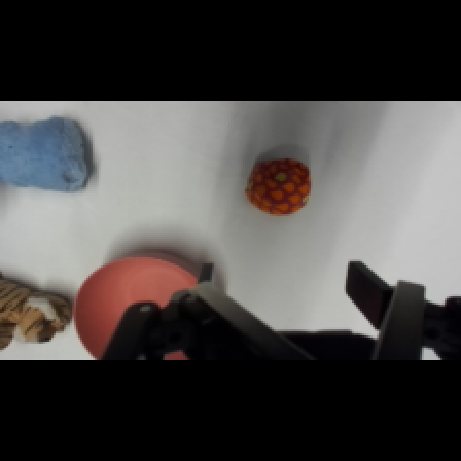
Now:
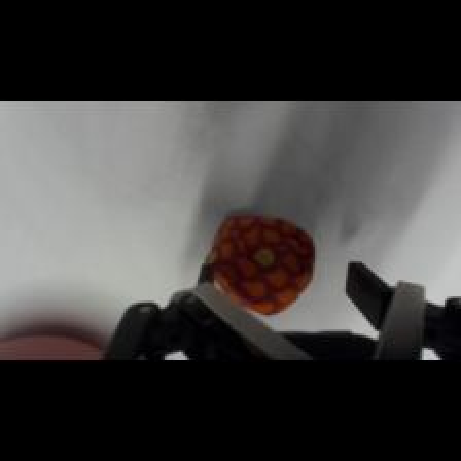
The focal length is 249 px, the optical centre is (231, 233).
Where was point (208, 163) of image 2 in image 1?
[240, 133]
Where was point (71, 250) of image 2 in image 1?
[161, 197]
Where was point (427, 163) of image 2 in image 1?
[372, 117]
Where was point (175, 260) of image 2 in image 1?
[224, 196]
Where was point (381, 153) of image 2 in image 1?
[343, 114]
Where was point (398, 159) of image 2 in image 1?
[354, 117]
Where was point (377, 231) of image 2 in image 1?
[347, 164]
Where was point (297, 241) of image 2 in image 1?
[296, 167]
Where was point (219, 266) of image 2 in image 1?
[255, 187]
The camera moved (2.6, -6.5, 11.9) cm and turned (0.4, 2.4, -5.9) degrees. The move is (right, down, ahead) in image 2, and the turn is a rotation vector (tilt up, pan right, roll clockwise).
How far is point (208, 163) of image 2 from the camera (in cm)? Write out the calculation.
Match in image 1: (240, 133)
Lens distortion: small
Without the rotation = (240, 133) rotated by (-0.4, -2.4, 5.9) degrees = (240, 136)
Parallax in x = 240 − 208 = 32 px
Pixels from centre = 240 − 231 = 9 px
Depth = (focal length × move right − pixels from centre × move ahead) ÷ parallax = (249 × 2.6 − 9 × 11.9) ÷ 32 = (647.4 − 107.1) ÷ 32 = 540.3 ÷ 32 = 16.9 cm
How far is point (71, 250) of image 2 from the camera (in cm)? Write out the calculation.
Match in image 1: (161, 197)
Lens distortion: small
Without the rotation = (161, 197) rotated by (-0.4, -2.4, 5.9) degrees = (154, 191)
Parallax in x = 154 − 71 = 83 px
Pixels from centre = 154 − 231 = -77 px
Depth = (focal length × move right − pixels from centre × move ahead) ÷ parallax = (249 × 2.6 − (-77) × 11.9) ÷ 83 = (647.4 − (-916.3)) ÷ 83 = 1563.7 ÷ 83 = 18.8 cm
